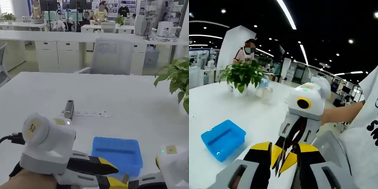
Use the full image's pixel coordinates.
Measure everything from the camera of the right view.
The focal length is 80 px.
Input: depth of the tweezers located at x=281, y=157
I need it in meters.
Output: 0.121
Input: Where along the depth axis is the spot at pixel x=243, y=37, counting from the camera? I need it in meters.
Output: 2.438
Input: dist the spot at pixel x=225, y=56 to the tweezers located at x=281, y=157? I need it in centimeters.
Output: 357.7
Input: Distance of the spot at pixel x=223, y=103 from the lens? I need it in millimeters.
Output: 487
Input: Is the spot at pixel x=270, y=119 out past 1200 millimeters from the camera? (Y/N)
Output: N.
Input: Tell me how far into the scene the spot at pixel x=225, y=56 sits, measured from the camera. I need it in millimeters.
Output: 2376
